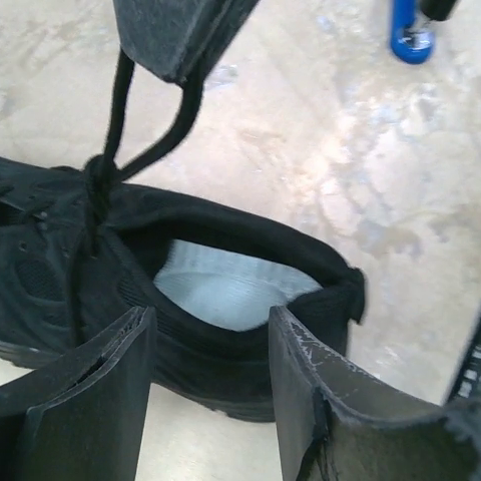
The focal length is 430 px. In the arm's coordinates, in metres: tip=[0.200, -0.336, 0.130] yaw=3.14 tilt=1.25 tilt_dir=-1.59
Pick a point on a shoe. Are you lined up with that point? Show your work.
Shoe: pixel (19, 250)
Spot straight below the gripper: (210, 332)
Error right in the image ≈ -0.084 m
Error up in the image ≈ 0.037 m
Image right, in the arm's axes = (cos(yaw), sin(yaw)) = (cos(3.14), sin(3.14)) = (-1.000, 0.002)
Image up, in the arm's axes = (-sin(yaw), cos(yaw)) = (-0.002, -1.000)
Move = error right * image right + error up * image up = -0.084 * (-1.000, 0.002) + 0.037 * (-0.002, -1.000) = (0.084, -0.037) m
New position = tip + move = (0.200, -0.336) + (0.084, -0.037) = (0.284, -0.373) m
Distance to move = sqrt(0.084^2 + (-0.037)^2) = 0.092 m
Lined up (within 0.02 m)? 0.092 >= 0.02, so no
